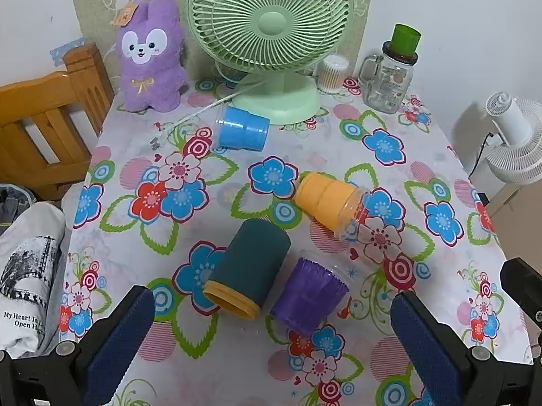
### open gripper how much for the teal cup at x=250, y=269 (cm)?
6.5 cm wide.

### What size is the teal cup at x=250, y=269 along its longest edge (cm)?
Probably 11.7 cm.

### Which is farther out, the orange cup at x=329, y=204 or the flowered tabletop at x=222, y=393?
The orange cup is further away.

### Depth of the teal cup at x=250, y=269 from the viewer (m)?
0.303 m from the camera.

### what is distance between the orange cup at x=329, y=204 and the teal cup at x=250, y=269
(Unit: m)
It comes to 0.126 m.

